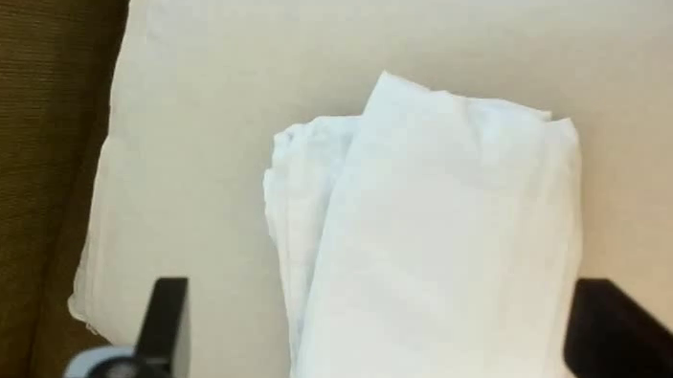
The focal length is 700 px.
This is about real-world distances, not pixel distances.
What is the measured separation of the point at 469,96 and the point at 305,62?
0.310ft

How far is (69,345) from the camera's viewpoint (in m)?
0.663

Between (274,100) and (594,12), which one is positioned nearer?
(594,12)

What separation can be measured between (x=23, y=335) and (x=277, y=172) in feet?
1.489

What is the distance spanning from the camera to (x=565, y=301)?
1.084ft

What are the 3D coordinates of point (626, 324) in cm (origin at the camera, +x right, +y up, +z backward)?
(5.6, -2.7, -14.4)

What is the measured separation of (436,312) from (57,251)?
46.3cm

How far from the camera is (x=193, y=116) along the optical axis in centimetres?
44.3

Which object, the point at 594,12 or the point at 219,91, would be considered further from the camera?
the point at 219,91

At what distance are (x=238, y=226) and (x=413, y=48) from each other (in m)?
0.149

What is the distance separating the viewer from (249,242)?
1.422 feet

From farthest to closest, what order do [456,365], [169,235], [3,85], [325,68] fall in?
[3,85] → [169,235] → [325,68] → [456,365]

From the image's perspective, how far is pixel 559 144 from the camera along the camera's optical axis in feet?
1.081

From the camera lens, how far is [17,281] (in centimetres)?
64.4

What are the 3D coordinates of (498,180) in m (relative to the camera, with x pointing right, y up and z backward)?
(0.071, 0.003, -0.327)

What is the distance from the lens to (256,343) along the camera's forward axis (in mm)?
440

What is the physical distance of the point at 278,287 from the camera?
16.86 inches

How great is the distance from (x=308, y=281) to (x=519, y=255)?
0.098 meters

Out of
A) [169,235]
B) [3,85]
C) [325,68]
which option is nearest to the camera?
[325,68]

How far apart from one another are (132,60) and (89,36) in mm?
143

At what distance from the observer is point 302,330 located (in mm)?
341

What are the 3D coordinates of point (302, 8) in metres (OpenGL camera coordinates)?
(-0.021, 0.102, -0.405)

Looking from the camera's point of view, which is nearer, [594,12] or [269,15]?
[594,12]
